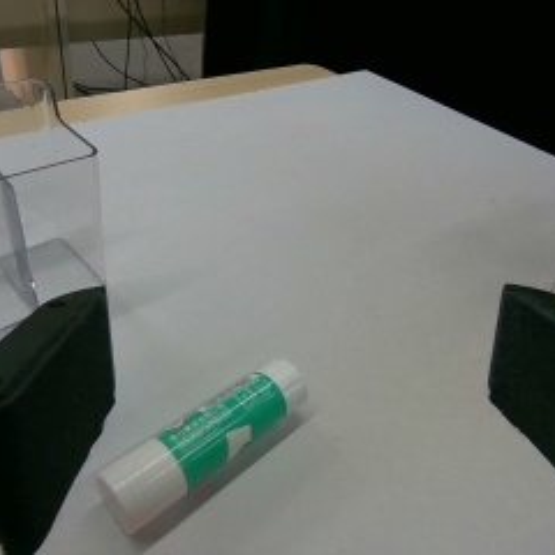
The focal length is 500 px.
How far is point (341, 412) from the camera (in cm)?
24.8
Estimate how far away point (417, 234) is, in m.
0.383
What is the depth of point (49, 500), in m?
0.072
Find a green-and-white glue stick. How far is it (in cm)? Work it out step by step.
Location: (202, 459)
Endpoints: (111, 506), (302, 379)
Span in the image = √((302 − 111)² + (506 − 379)²) = 229 px
Physical span ≈ 9.5 cm
Depth = focal length × physical span ÷ span in the image = 500 × 9.5 ÷ 229 = 20.7 cm
